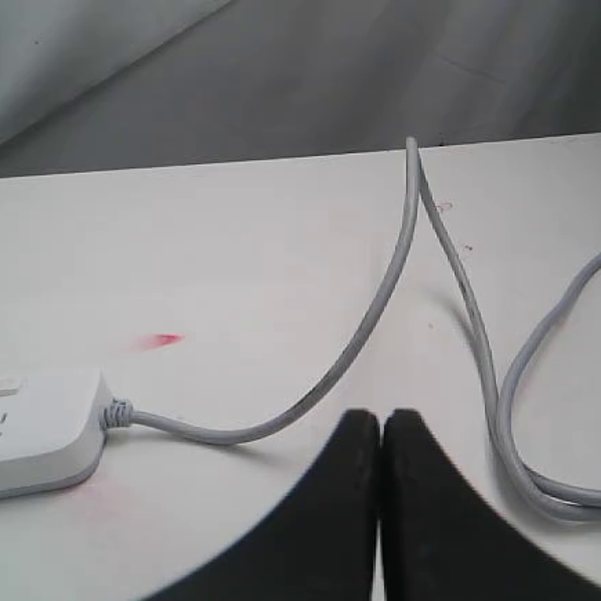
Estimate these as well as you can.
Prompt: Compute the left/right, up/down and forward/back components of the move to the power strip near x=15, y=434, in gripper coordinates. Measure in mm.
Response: left by 175, then down by 106, then forward by 197

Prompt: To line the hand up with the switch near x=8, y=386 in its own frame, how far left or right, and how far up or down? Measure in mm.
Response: left by 195, then down by 98

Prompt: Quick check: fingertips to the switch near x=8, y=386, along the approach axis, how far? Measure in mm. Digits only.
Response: 233

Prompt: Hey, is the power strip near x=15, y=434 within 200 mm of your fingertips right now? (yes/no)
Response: no

